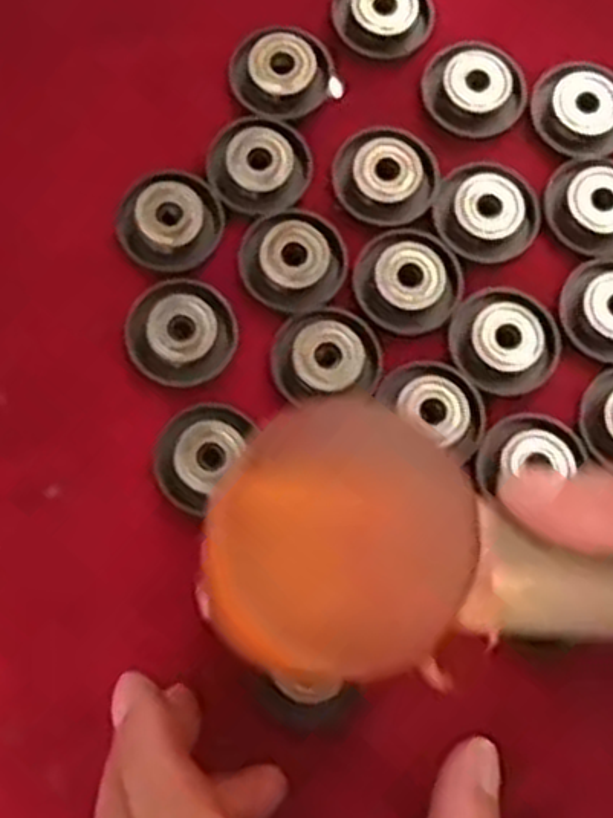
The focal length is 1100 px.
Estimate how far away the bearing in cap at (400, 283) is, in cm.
34.0
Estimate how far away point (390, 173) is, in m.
0.345
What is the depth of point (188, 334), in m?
0.332
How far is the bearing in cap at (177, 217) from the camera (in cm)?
34.3
